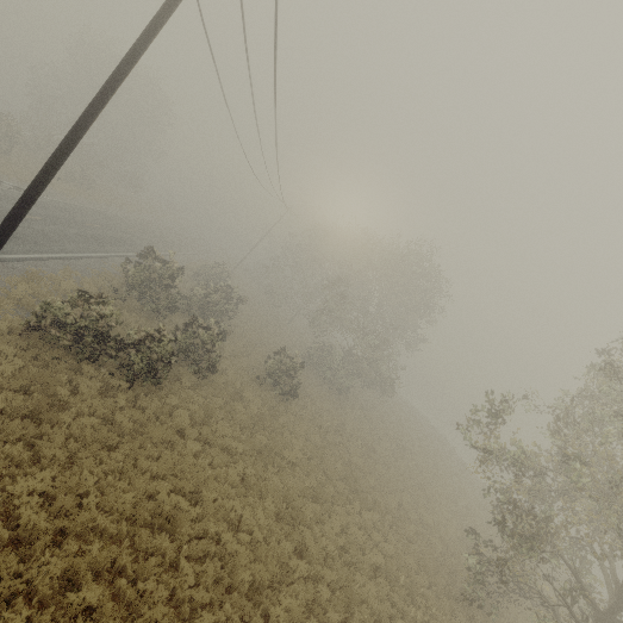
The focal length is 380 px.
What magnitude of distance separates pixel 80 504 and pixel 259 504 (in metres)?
5.57

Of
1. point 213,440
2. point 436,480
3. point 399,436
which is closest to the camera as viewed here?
point 213,440

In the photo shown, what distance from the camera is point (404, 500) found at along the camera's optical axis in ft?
67.8

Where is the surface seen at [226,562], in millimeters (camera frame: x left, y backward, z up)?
(2239, -10661, -6735)

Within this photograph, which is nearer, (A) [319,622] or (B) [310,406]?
(A) [319,622]

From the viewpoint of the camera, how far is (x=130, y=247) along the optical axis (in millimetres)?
32075

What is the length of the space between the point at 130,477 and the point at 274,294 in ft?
112

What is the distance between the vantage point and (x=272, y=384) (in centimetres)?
2346

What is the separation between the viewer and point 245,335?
3041 centimetres

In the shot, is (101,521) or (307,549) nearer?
(101,521)

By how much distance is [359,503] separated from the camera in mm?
17602

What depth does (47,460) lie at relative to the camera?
9835 millimetres

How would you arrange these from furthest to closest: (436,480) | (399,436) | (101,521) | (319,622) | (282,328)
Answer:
1. (282,328)
2. (399,436)
3. (436,480)
4. (319,622)
5. (101,521)

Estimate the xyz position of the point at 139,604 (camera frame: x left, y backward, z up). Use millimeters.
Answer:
(3517, -8323, -6040)

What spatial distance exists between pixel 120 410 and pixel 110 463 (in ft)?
9.81

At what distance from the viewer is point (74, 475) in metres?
9.55

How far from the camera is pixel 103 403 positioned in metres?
12.9

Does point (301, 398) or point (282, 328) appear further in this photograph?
point (282, 328)

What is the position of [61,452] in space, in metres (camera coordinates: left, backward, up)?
(6.17, -9.91, -3.46)

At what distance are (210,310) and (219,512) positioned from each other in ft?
55.9
